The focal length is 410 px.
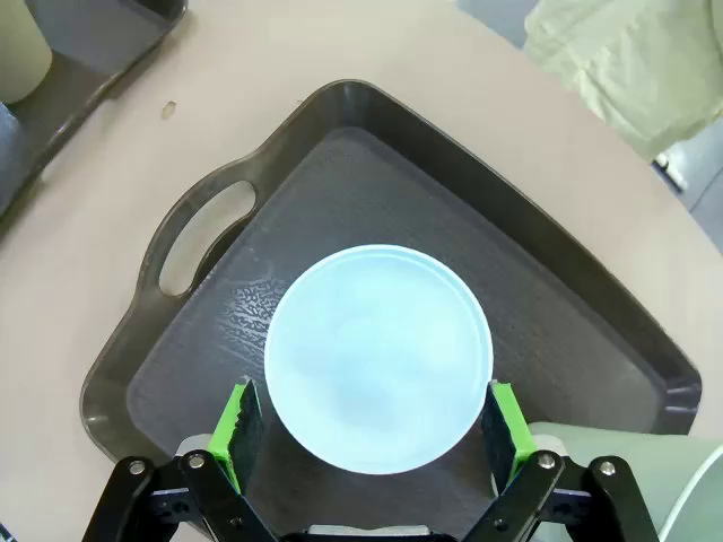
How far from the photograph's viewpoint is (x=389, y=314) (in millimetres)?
195

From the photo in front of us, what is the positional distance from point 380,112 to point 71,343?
0.847 ft

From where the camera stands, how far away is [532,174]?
283 millimetres

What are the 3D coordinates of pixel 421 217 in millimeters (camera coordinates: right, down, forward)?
(36, -41, 261)

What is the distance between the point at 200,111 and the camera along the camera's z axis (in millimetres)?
256

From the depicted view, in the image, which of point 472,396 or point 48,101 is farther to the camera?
point 48,101

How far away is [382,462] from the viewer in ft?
0.606

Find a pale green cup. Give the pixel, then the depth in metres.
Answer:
(667, 461), 0.116 metres

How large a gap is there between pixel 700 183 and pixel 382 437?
5.696ft

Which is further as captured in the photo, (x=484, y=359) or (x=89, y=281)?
(x=89, y=281)

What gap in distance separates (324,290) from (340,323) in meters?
0.017

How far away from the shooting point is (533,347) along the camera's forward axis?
259 millimetres

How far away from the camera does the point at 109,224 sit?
23.7 centimetres

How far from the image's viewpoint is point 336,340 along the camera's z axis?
192mm

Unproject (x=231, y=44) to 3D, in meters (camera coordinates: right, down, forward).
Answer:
(-0.104, -0.181, 0.267)

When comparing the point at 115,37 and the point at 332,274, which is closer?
the point at 332,274

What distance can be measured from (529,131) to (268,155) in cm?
19.8

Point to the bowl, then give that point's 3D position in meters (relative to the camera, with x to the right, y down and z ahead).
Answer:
(380, 356), at (0.007, 0.036, 0.194)

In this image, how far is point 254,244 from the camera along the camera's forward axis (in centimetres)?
24.5
